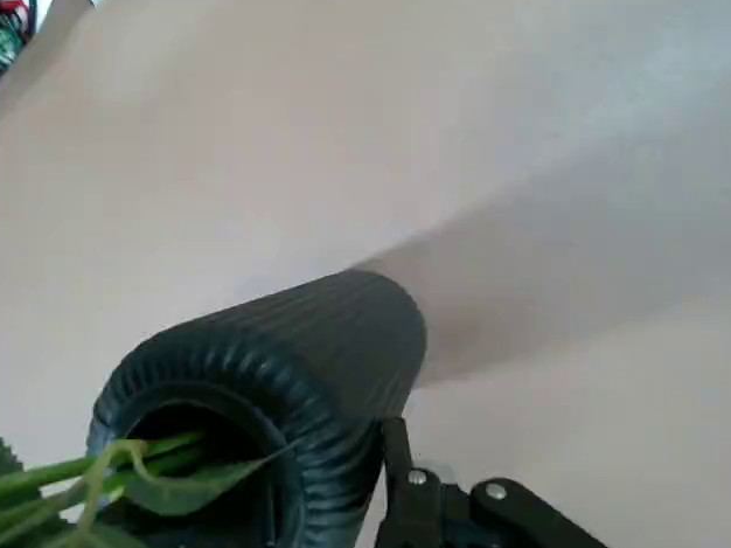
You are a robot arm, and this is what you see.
Seen from the camera, the point at (688, 109) lies at a depth of 0.246m.
As the crow flies, the point at (36, 434) to the point at (118, 298) is 0.179m.
Of the pair the point at (622, 73) and the point at (11, 331), the one farther out is the point at (11, 331).
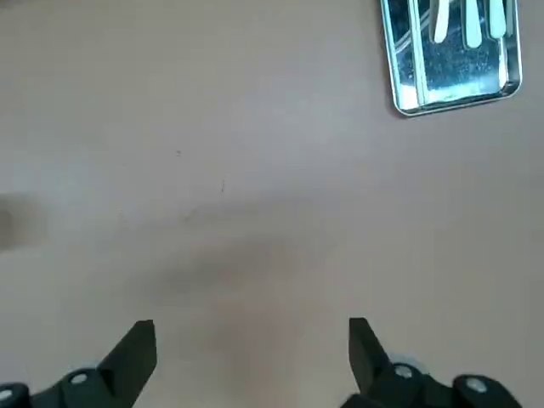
Seen from the camera, the point at (18, 271) lies at a depth of 0.602m.
As the crow flies, the point at (70, 115) to the point at (483, 324) is 0.826m.
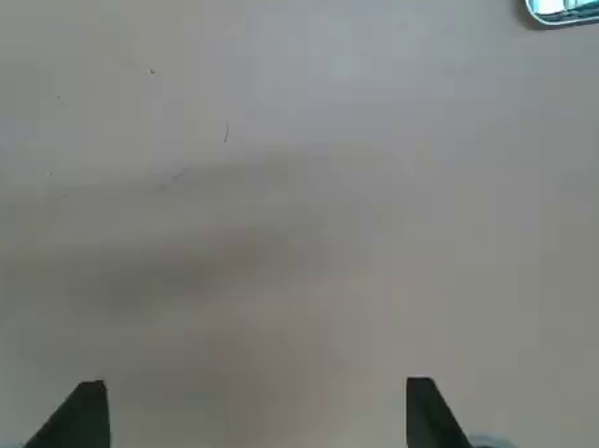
Seen from the camera, the point at (225, 408) lies at a depth of 0.595m.
As the crow flies, the point at (100, 50) to the point at (544, 119) is 0.460m.
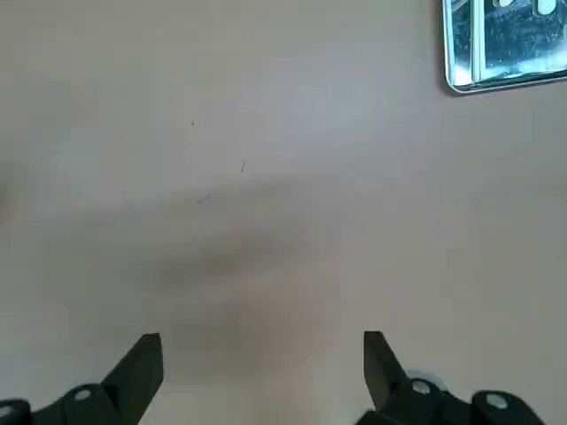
Seen from the camera, the point at (3, 220) lies at a depth of 0.552m.
As the crow flies, the point at (157, 367) to the point at (267, 266) is 0.420m.
